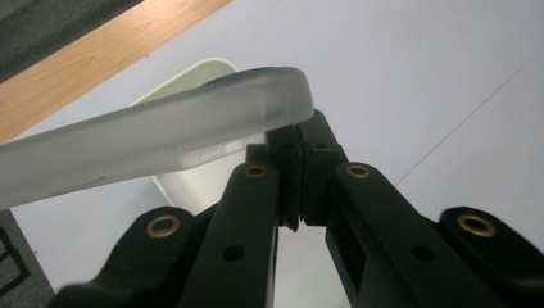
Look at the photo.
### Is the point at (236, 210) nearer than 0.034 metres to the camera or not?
no

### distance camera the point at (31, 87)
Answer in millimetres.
338

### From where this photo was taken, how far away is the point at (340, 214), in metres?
0.080

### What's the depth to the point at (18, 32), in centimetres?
111.8

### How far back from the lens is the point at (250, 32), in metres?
0.339

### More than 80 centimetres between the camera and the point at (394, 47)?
no

